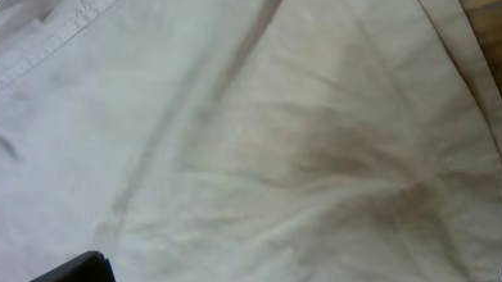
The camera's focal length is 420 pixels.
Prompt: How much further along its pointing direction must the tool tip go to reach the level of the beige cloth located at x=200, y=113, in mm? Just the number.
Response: 155

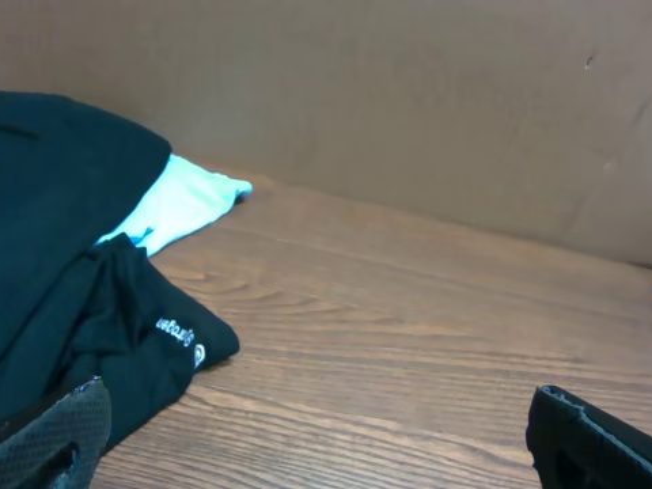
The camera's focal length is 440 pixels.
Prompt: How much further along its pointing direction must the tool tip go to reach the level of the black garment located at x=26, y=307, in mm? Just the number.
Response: 165

